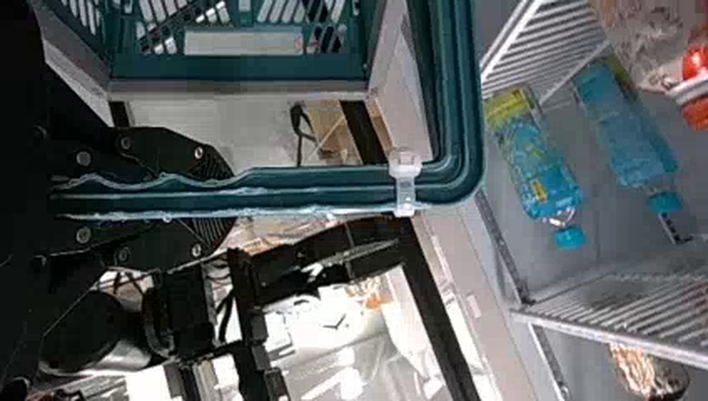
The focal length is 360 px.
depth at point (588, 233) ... 0.574 m
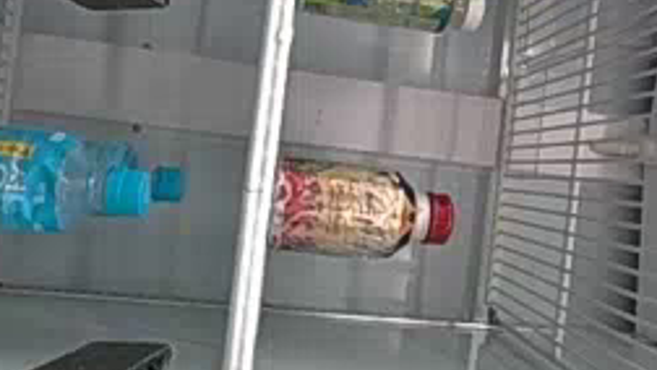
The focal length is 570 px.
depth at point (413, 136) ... 0.671 m
